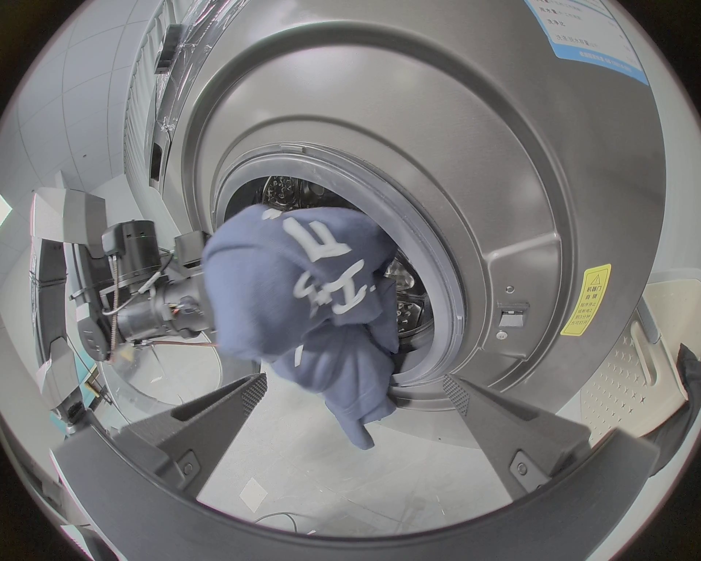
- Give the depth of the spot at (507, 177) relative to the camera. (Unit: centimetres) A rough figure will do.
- 6 cm
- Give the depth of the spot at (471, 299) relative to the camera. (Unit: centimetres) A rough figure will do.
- 11 cm
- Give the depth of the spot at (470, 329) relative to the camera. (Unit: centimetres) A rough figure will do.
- 13 cm
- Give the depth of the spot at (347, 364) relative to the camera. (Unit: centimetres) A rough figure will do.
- 19 cm
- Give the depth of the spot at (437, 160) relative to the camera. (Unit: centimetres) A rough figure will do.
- 8 cm
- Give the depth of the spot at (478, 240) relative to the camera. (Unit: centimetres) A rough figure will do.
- 9 cm
